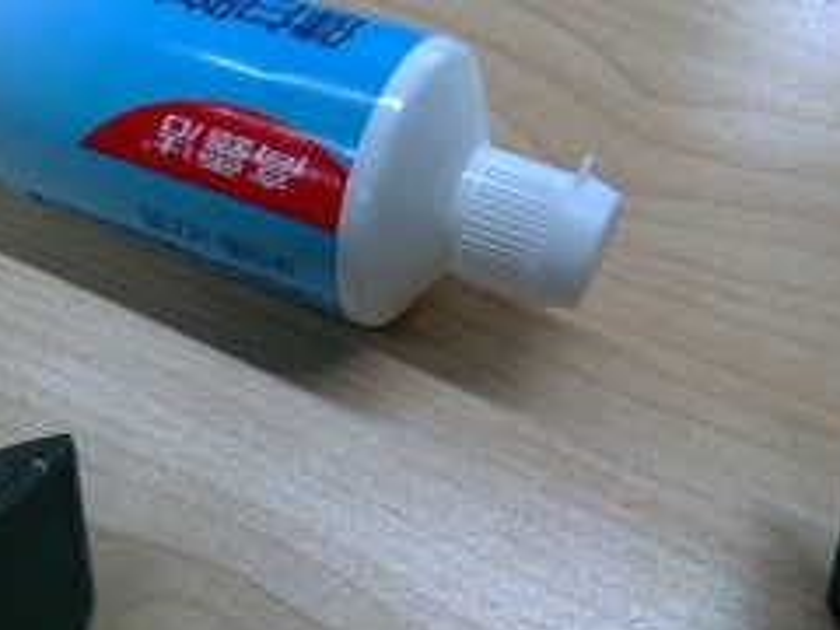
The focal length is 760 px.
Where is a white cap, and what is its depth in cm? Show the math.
Location: (537, 211)
Endpoints: (455, 220), (611, 237)
Apparent size = √((611 - 455)² + (237 - 220)²) = 157 px
Real size ≈ 1.9 cm
Distance from the camera = focal length × real size / apparent size = 760 × 1.9 / 157 = 9.2 cm
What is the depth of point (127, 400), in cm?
11.1
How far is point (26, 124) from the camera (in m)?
0.101
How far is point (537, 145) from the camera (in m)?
0.132
